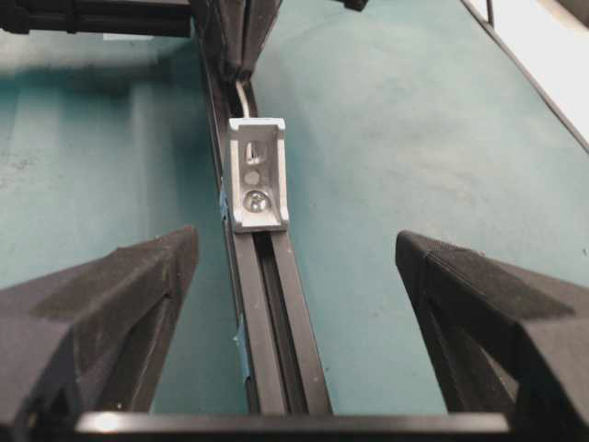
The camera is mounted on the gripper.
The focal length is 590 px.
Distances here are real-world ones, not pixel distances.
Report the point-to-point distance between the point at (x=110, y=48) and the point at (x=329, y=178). approximately 15.3 cm
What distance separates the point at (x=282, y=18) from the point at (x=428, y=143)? approximately 14.1 cm
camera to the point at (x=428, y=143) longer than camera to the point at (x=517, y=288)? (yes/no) yes
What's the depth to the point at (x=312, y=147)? approximately 29.5 cm
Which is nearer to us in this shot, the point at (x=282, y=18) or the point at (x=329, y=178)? the point at (x=329, y=178)
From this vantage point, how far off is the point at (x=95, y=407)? approximately 12.1 cm
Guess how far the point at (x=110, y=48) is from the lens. approximately 33.3 cm
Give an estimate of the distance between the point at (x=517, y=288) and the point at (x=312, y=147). approximately 19.3 cm
